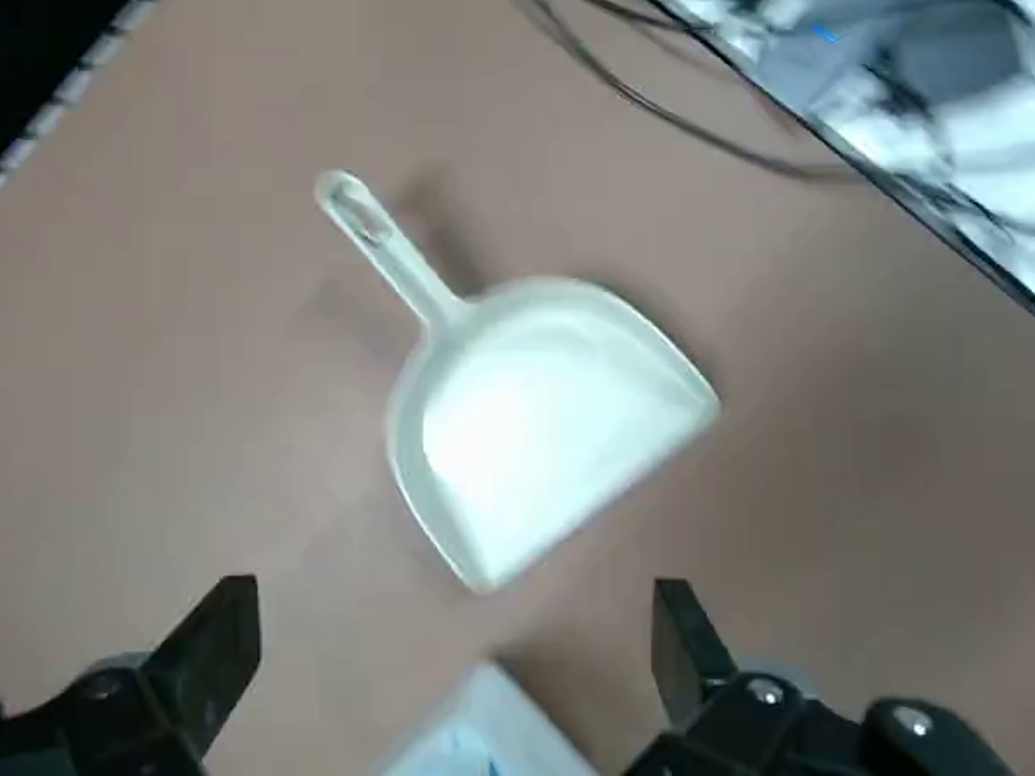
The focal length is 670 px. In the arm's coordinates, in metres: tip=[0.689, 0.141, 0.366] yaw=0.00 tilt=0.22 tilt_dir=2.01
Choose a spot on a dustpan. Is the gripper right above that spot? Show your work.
Dustpan: pixel (534, 413)
Where the gripper would land: (538, 470)
Error right in the image ≈ -0.002 m
Error up in the image ≈ 0.043 m
Image right, in the arm's axes = (cos(yaw), sin(yaw)) = (cos(0.00), sin(0.00)) = (1.000, 0.000)
Image up, in the arm's axes = (-sin(yaw), cos(yaw)) = (0.000, 1.000)
Move = error right · image right + error up · image up = -0.002 · (1.000, 0.000) + 0.043 · (0.000, 1.000) = (-0.002, 0.043) m
New position = tip + move = (0.689, 0.141) + (-0.002, 0.043) = (0.687, 0.184) m
Length of the move = √((-0.002)² + 0.043²) = 0.043 m
Lined up (within 0.02 m)? 0.043 ≥ 0.02, so no
